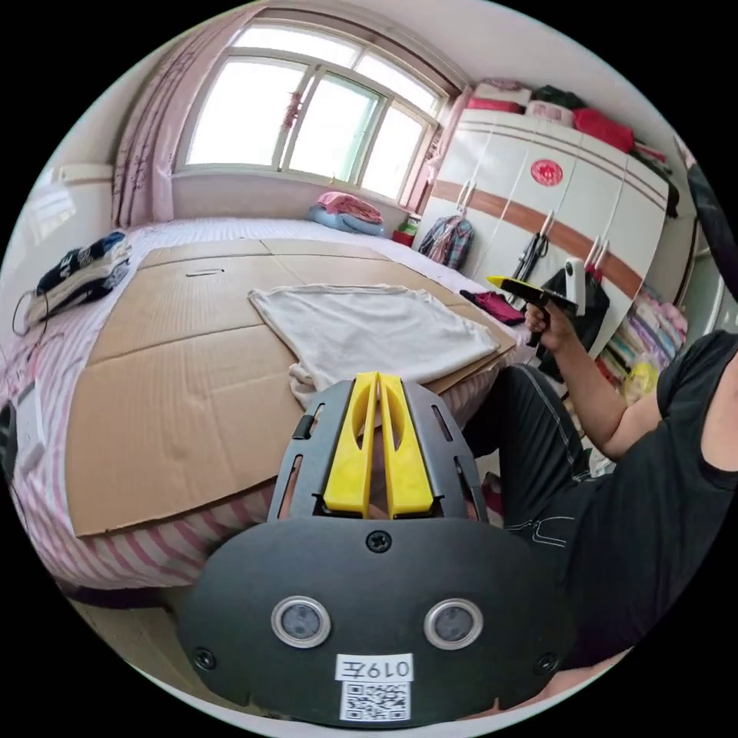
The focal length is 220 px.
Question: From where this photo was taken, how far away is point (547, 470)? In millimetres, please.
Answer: 576

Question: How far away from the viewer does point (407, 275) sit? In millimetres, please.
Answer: 1402

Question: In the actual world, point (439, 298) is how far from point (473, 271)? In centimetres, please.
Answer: 268.9

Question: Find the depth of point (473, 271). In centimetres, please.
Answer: 316.0

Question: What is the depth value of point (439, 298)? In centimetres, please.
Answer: 119.0

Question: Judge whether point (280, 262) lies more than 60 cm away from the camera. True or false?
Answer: True

